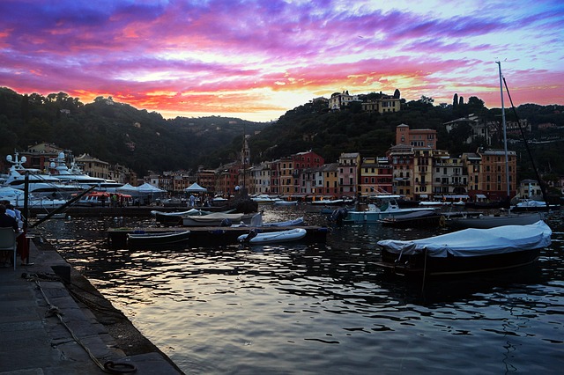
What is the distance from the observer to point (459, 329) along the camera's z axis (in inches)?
463

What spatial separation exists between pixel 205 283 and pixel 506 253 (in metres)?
12.1

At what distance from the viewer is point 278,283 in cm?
1770

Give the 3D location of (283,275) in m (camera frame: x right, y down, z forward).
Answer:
(0.05, 3.59, 19.42)

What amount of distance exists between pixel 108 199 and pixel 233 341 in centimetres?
6921

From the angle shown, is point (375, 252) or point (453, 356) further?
point (375, 252)

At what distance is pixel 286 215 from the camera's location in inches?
2569

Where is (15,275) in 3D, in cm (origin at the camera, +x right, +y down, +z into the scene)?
(-688, 229, 1225)

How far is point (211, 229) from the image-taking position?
102 ft

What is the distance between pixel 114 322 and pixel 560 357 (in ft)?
30.3

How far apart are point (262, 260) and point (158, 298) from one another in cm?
936

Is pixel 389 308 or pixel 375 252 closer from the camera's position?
pixel 389 308

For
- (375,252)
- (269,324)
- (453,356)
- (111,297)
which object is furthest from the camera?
(375,252)

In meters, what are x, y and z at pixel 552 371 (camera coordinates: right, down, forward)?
(5.18, 3.51, 9.07)

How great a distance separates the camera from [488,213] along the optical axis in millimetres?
62562

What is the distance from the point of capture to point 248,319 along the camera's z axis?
12.5 meters

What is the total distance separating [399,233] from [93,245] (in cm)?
2411

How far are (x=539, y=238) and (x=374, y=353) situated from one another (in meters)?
14.7

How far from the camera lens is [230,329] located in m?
11.5

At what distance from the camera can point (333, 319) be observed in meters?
12.6

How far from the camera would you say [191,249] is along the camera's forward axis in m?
28.1

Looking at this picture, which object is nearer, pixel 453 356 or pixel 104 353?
pixel 104 353

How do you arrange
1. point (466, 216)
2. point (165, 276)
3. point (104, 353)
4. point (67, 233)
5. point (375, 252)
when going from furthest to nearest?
point (466, 216) > point (67, 233) > point (375, 252) > point (165, 276) > point (104, 353)
